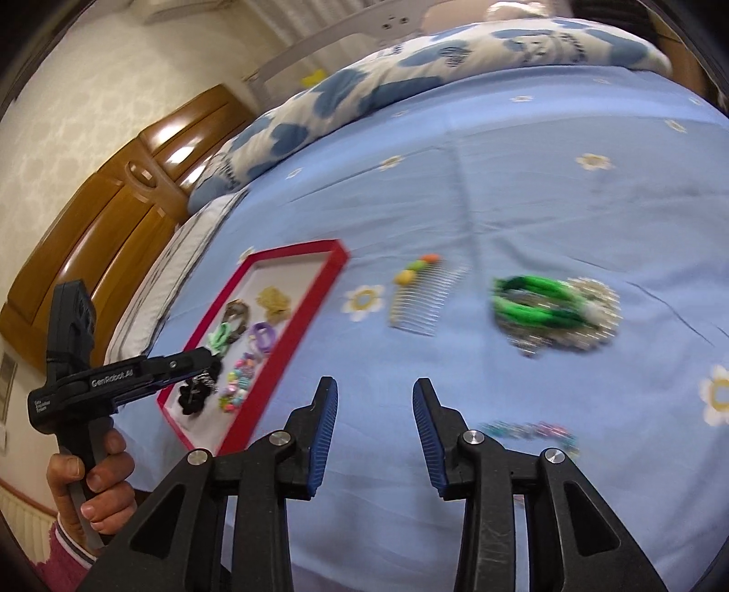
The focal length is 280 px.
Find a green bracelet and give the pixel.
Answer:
(538, 305)

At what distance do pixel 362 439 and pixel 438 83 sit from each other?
0.865m

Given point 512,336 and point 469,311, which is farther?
point 469,311

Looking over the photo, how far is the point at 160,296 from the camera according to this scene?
1.899 ft

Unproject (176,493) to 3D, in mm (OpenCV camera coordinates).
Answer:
(-54, 50, 51)

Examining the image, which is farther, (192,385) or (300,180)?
(300,180)

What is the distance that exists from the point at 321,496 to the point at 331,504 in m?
0.011

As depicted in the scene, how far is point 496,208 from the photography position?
262 millimetres

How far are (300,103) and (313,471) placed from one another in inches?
40.08

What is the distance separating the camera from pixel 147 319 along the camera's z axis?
21.22 inches

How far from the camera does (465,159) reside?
0.343 metres

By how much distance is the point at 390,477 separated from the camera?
160 mm

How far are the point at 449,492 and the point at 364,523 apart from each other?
4.73 inches

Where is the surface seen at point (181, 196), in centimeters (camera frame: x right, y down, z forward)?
(-85.2, -52.4, 97.4)

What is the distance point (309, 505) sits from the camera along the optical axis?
0.550ft

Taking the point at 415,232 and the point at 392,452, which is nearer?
the point at 392,452

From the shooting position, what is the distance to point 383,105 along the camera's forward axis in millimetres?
688

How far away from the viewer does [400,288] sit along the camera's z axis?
0.251 m
